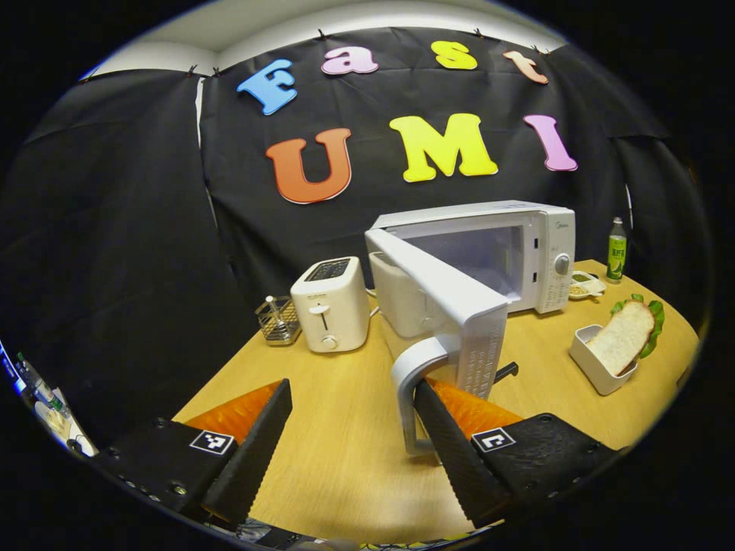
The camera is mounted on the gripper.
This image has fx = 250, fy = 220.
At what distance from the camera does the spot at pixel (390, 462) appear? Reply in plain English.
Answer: The spot at pixel (390, 462) lies at roughly 20.3 centimeters from the camera.
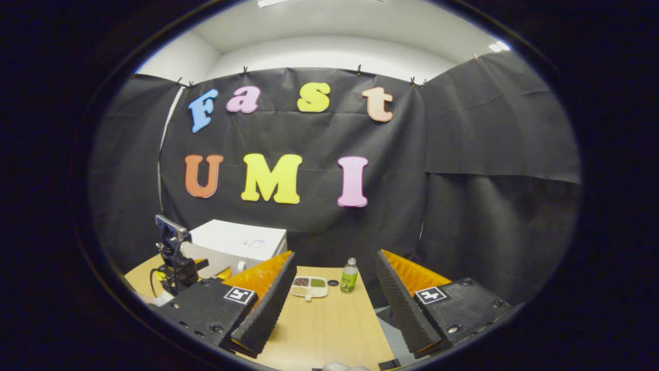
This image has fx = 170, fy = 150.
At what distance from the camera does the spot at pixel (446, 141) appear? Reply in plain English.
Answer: The spot at pixel (446, 141) lies at roughly 68.4 centimeters from the camera.
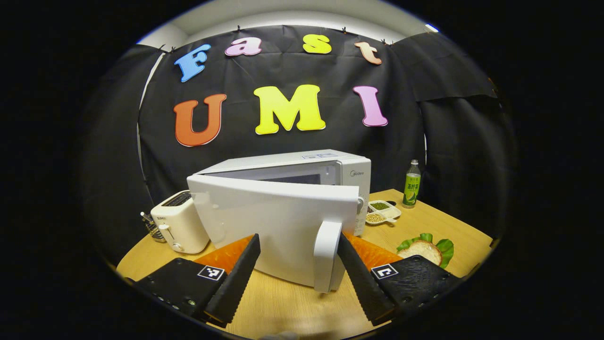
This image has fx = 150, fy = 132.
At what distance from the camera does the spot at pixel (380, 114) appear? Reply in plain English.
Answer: The spot at pixel (380, 114) lies at roughly 70.1 centimeters from the camera.
